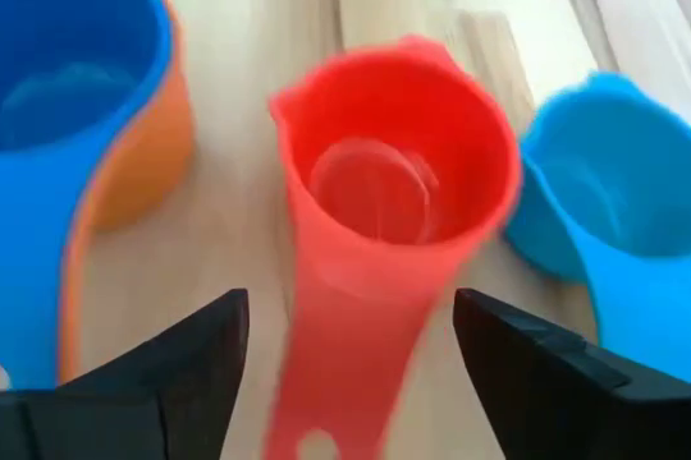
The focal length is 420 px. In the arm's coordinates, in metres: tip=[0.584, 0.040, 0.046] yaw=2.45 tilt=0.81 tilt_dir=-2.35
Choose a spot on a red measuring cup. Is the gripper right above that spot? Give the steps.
Red measuring cup: at (392, 192)
Spot straight below the gripper: (340, 336)
Offset right in the image ≈ 0.021 m
Offset up in the image ≈ 0.055 m
Image right, in the arm's axes = (cos(yaw), sin(yaw)) = (cos(2.45), sin(2.45)) = (-0.770, 0.638)
Image up, in the arm's axes = (-sin(yaw), cos(yaw)) = (-0.638, -0.770)
Move = offset right · image right + offset up · image up = 0.021 · (-0.770, 0.638) + 0.055 · (-0.638, -0.770) = (-0.051, -0.029) m
Target = tip + move = (0.584, 0.040) + (-0.051, -0.029) = (0.533, 0.011) m
Length of the move = √((-0.051)² + (-0.029)²) = 0.059 m
Lined up (within 0.02 m)? 0.059 ≥ 0.02, so no
